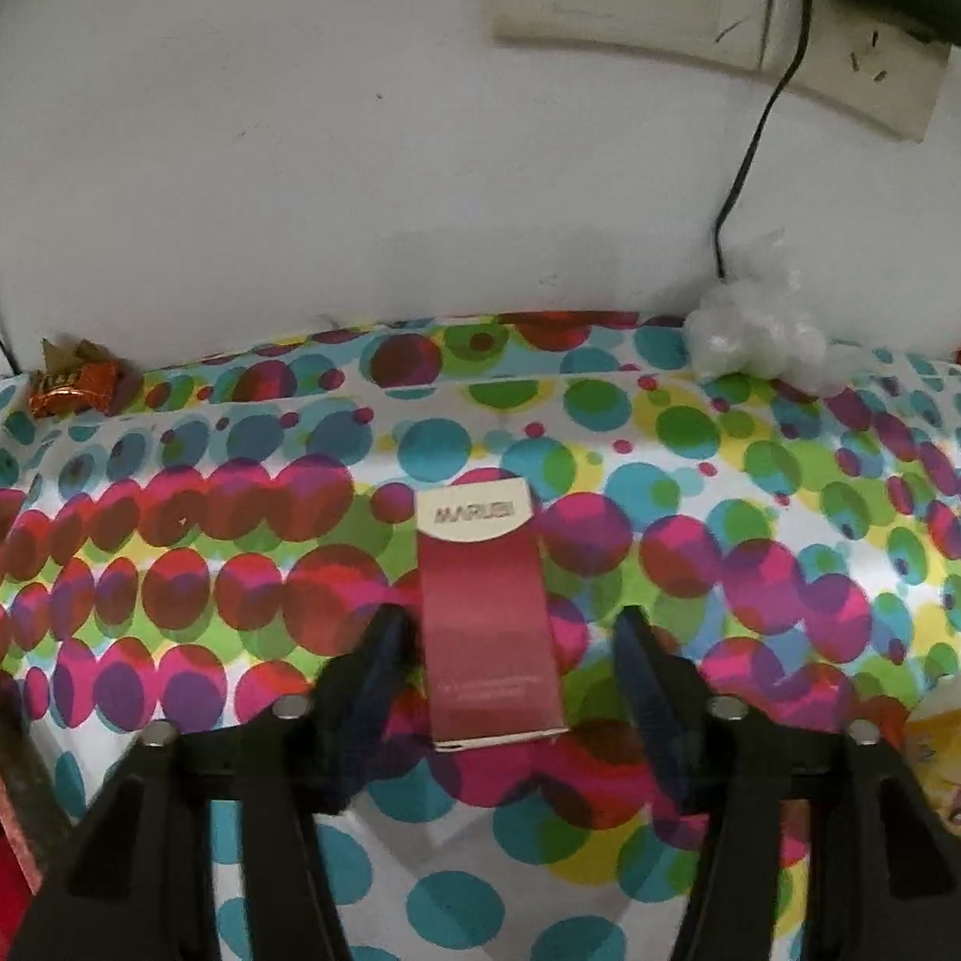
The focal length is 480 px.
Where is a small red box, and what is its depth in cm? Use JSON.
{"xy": [493, 684], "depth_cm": 9.1}
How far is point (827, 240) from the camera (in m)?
0.15
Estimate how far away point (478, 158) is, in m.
0.13
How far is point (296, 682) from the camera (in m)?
0.12
